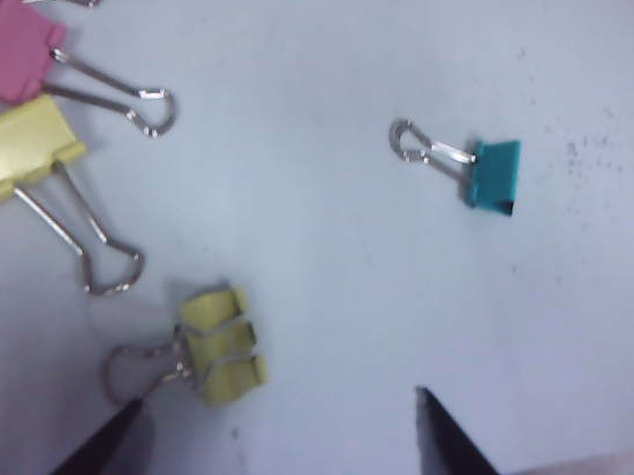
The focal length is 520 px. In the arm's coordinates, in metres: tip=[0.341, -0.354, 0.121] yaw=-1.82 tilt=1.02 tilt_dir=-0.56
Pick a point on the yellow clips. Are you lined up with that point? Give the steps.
Yellow clips: at (223, 345)
Where the gripper would land, going straight down: (221, 417)
Error right in the image: about -0.004 m
Error up in the image: about 0.016 m
Image right, in the arm's axes = (cos(yaw), sin(yaw)) = (cos(-1.82), sin(-1.82)) = (-0.247, -0.969)
Image up, in the arm's axes = (-sin(yaw), cos(yaw)) = (0.969, -0.247)
Move = error right * image right + error up * image up = -0.004 * (-0.247, -0.969) + 0.016 * (0.969, -0.247) = (0.016, 0.000) m
New position = tip + move = (0.341, -0.354) + (0.016, 0.000) = (0.357, -0.354) m
Length of the move = sqrt(0.016^2 + 0.000^2) = 0.016 m
Lined up (within 0.02 m)? 0.016 < 0.02, so yes
